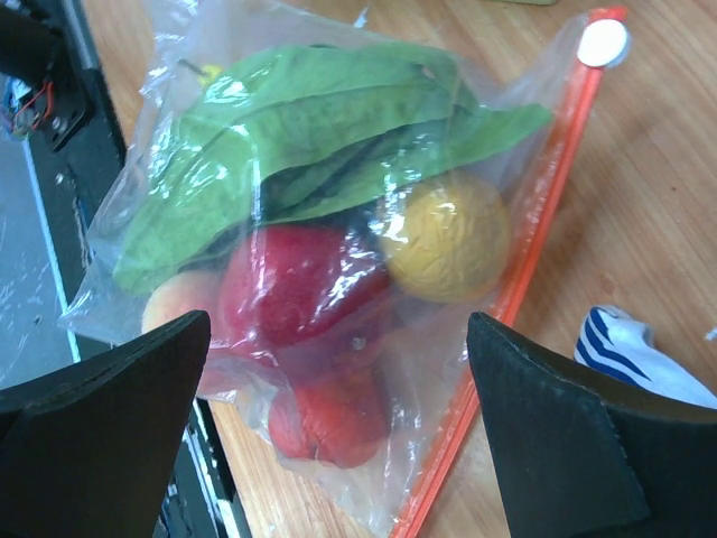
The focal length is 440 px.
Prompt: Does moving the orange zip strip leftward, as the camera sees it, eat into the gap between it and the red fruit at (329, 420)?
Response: Yes.

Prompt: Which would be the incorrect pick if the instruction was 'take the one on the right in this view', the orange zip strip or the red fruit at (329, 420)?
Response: The red fruit.

